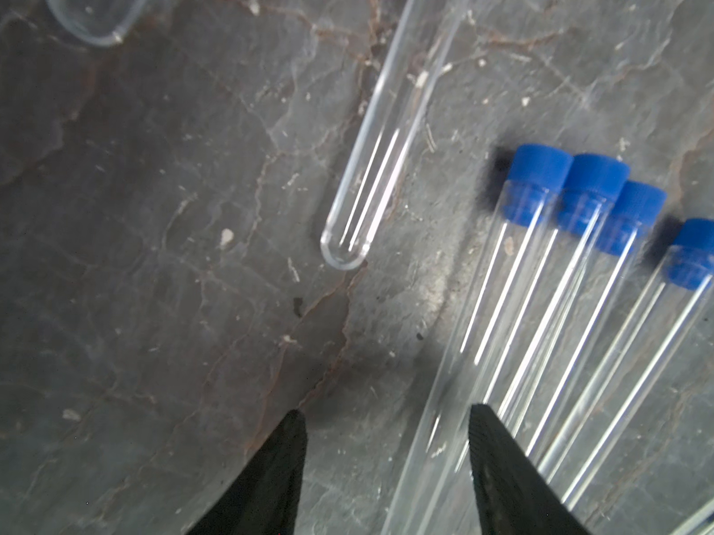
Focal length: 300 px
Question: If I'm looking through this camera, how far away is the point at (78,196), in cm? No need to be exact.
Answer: 9

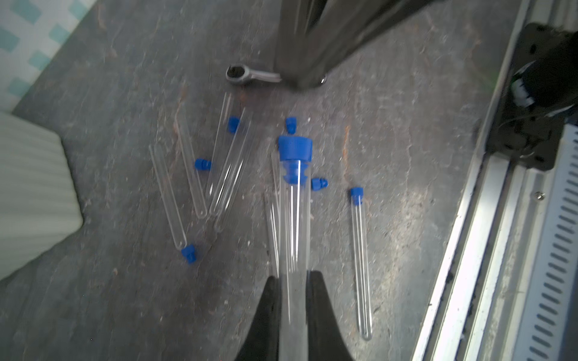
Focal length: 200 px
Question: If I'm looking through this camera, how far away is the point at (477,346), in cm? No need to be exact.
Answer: 22

